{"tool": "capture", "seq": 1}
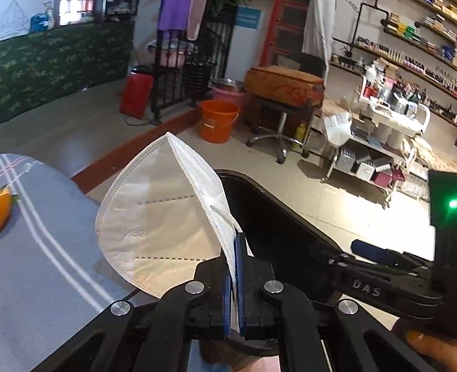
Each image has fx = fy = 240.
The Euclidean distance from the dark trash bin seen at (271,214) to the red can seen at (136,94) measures 1.54m.
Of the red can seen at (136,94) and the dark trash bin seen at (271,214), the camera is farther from the red can.
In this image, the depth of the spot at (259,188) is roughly 0.38m.
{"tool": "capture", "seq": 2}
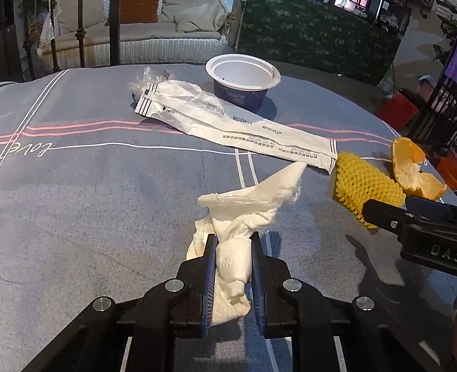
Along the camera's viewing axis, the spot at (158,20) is 1.26m out.
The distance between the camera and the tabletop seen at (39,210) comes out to 0.16m.
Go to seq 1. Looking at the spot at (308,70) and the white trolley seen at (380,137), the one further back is the spot at (308,70).
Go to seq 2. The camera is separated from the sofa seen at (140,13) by 1.22m.
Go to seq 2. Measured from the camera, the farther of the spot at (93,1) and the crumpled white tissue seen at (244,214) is the spot at (93,1).
